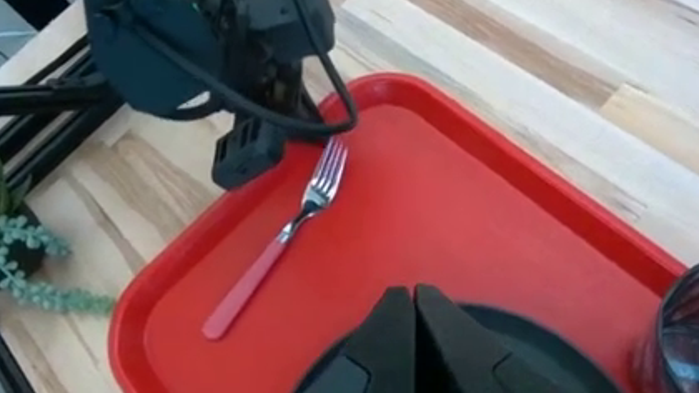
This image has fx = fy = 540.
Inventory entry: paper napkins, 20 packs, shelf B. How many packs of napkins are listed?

20 packs

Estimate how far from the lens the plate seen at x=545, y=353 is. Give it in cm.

Looks like 35 cm.

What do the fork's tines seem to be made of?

They seem to be made of shiny metal.

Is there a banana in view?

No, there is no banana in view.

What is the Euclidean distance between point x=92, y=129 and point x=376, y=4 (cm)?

Approximately 32 cm.

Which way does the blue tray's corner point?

The tray is red, not blue, and its nearest full corner points toward the top of the photo.

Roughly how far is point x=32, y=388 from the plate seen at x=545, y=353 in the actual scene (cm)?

That's roughly 43 cm.

